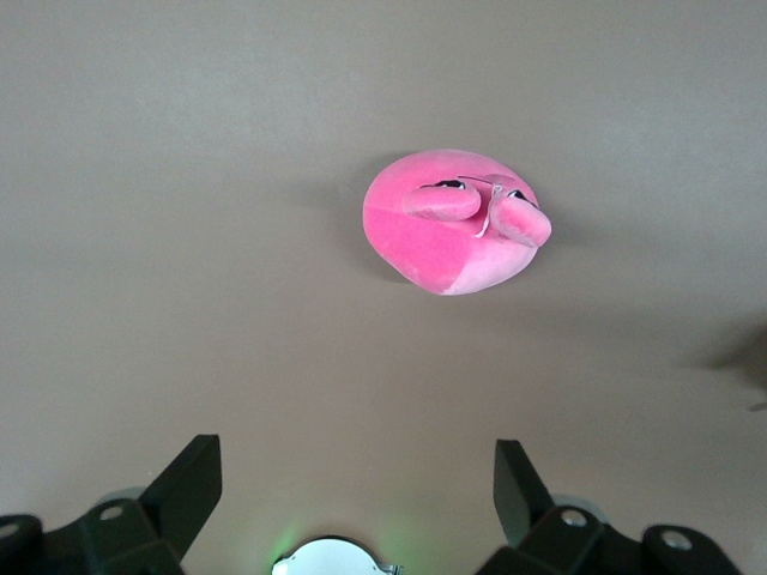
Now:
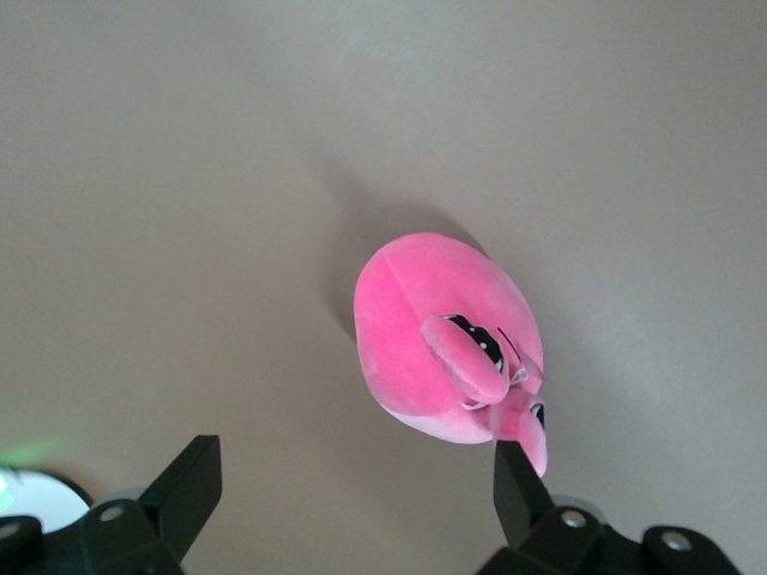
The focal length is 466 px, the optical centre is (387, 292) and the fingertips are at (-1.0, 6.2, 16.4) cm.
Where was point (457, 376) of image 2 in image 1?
[437, 212]
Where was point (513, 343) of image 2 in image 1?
[476, 177]
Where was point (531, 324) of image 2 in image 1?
[481, 160]
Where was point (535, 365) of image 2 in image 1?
[502, 176]
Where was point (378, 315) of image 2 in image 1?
[389, 238]
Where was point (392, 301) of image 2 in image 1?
[388, 222]
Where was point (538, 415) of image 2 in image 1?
[517, 196]
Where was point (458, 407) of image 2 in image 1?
[475, 240]
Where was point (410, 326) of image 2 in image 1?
[407, 222]
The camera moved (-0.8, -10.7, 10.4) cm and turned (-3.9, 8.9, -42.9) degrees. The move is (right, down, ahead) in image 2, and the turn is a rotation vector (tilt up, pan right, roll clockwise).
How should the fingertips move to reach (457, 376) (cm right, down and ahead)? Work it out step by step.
In image 1: (437, 212)
Lens distortion: small
With the camera's turn undone = (437, 212) rotated by (3.9, -8.9, 42.9) degrees = (423, 213)
Shift in y = 213 - 376 = -163 px
Pixels from centre = 213 - 292 = -79 px
Depth = (focal length × move down - pixels from centre × move ahead) / shift = (466 × (-10.7) - (-79) × 10.4) / (-163) = (-4986.2 - (-821.6)) / (-163) = -4164.6 / (-163) = 25.5 cm
Right of the camera = (x - centre x) × depth / focal length = (457 - 387) × 25.5 / 466 = 3.8 cm
Down from the camera = (y - centre y) × depth / focal length = (376 - 292) × 25.5 / 466 = 4.6 cm
Offset = (right, down, depth) - fingertips = (3.8, 4.6, 25.5) - (-1.0, 6.2, 16.4) = (4.8, -1.6, 9.1) cm
Between the fingers? no
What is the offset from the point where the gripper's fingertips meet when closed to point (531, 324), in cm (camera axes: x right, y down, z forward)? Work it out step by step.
In image 1: (481, 160)
Lens distortion: small
With the camera's turn undone = (481, 160) rotated by (3.9, -8.9, 42.9) degrees = (489, 206)
Shift in y = 206 - 324 = -118 px
Pixels from centre = 206 - 292 = -86 px
Depth = (focal length × move down - pixels from centre × move ahead) / shift = (466 × (-10.7) - (-86) × 10.4) / (-118) = (-4986.2 - (-894.4)) / (-118) = -4091.8 / (-118) = 34.7 cm
Right of the camera = (x - centre x) × depth / focal length = (531 - 387) × 34.7 / 466 = 10.7 cm
Down from the camera = (y - centre y) × depth / focal length = (324 - 292) × 34.7 / 466 = 2.4 cm
Offset = (right, down, depth) - fingertips = (10.7, 2.4, 34.7) - (-1.0, 6.2, 16.4) = (11.7, -3.8, 18.3) cm
Between the fingers? no
